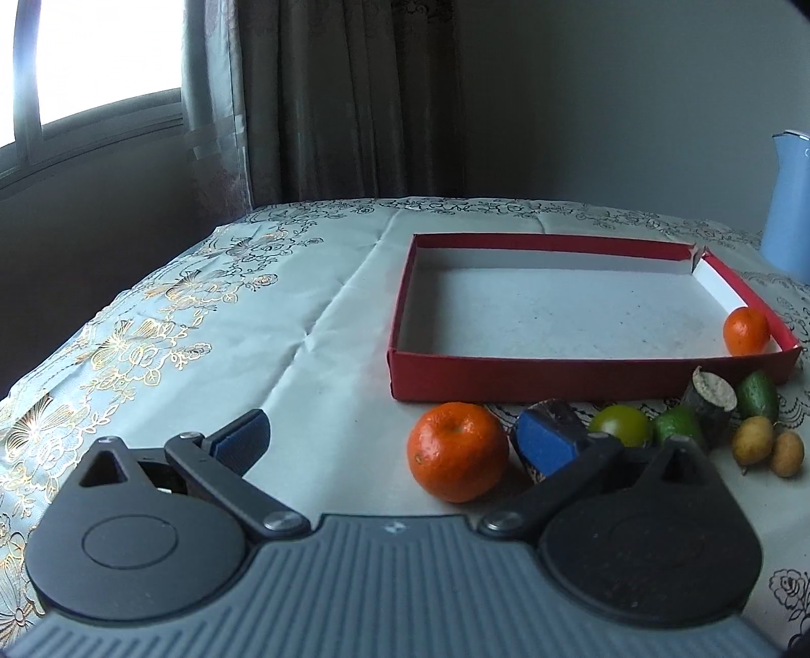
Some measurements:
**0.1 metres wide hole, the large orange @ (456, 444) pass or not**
Yes

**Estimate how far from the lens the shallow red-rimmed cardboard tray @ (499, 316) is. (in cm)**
Approx. 28.1 centimetres

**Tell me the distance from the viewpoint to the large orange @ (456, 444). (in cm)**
Approx. 14.6 centimetres

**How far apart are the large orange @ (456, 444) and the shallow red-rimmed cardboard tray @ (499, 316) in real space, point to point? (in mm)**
Approx. 155 millimetres

